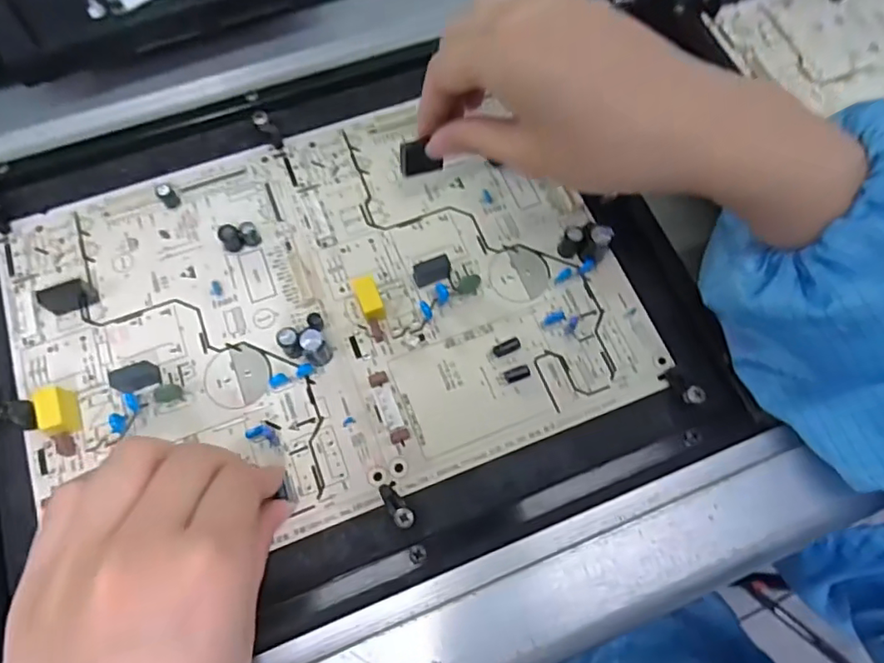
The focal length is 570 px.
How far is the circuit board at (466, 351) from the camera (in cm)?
28.3
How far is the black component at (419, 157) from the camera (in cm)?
27.3
